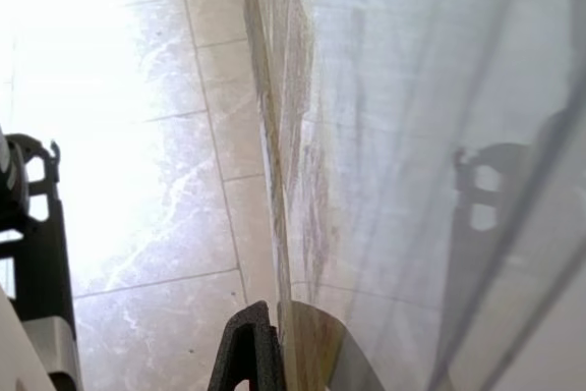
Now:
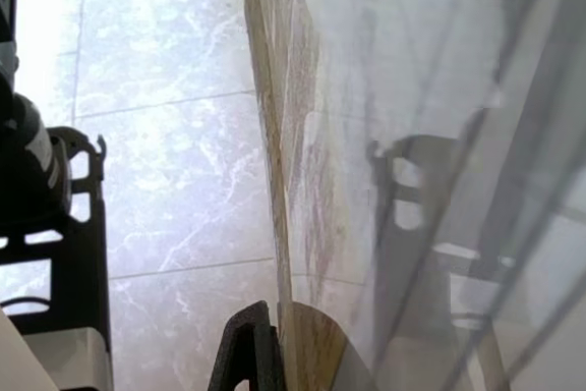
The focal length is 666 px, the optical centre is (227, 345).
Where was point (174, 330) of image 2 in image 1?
[123, 347]
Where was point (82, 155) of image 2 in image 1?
[37, 160]
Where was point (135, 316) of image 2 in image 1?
[85, 336]
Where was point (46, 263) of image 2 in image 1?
[8, 261]
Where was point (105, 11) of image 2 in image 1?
[36, 42]
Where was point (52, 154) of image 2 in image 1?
[9, 157]
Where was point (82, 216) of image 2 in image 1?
[41, 215]
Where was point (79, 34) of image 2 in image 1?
[12, 64]
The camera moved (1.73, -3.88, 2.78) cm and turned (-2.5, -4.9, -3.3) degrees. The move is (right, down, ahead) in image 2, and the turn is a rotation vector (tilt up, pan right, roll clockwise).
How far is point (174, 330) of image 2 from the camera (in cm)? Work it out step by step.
In image 1: (123, 347)
Lens distortion: small
With the camera's turn undone = (123, 347) rotated by (2.5, 4.9, 3.3) degrees = (182, 314)
Parallax in y = 314 - 330 = -16 px
Pixels from centre = 314 - 345 = -31 px
Depth = (focal length · move down - pixels from centre · move ahead) / parallax = (666 · (-3.88) - (-31) · 2.78) / (-16) = (-2584.08 - (-86.18)) / (-16) = -2497.9 / (-16) = 156.1 cm
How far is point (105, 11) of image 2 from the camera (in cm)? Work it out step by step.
In image 1: (36, 42)
Lens distortion: small
With the camera's turn undone = (36, 42) rotated by (2.5, 4.9, 3.3) degrees = (111, 4)
Parallax in y = 4 - 11 = -7 px, too small to triangulate
Depth ≈ 215.3 cm
